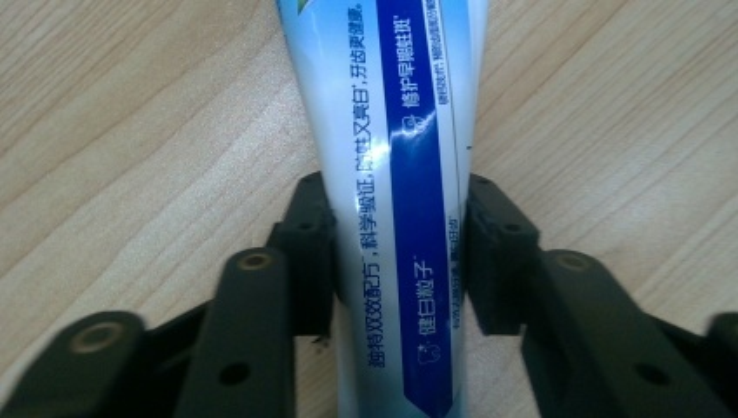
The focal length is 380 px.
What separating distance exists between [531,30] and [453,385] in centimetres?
10.0

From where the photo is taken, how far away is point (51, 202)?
0.359 ft

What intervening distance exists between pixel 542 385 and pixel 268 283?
0.05 meters

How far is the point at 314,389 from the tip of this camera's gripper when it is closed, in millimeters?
61

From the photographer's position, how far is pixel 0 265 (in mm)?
110

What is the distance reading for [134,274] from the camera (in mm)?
112

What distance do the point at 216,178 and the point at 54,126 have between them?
0.157ft

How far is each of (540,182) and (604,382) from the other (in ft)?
0.25

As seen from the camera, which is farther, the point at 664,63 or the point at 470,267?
the point at 664,63

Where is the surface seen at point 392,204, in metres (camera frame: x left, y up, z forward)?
(-0.005, 0.001, 0.078)

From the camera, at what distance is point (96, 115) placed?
108 mm

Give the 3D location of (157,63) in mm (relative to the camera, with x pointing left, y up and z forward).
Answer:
(61, 42, 107)

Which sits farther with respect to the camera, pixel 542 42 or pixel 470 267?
pixel 542 42

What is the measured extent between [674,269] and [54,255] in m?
0.19

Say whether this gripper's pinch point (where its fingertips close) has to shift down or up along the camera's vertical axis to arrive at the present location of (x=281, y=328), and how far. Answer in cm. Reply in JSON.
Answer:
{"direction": "down", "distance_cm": 1.6}

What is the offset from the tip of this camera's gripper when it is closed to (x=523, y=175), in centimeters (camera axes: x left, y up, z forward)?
(-3.7, 1.2, 0.2)

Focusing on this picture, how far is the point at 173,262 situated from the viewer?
0.11 m

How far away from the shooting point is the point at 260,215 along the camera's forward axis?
11.2 cm

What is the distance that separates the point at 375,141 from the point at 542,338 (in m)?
0.05

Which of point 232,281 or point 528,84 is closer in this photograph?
point 232,281

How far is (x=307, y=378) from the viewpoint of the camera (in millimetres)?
117

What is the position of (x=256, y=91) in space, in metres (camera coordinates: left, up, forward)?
(0.032, 0.034, 0.109)

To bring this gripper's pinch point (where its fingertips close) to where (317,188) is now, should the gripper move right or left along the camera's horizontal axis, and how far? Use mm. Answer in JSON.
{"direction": "left", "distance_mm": 22}

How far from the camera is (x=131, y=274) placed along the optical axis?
0.11 metres

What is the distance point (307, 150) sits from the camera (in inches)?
4.37
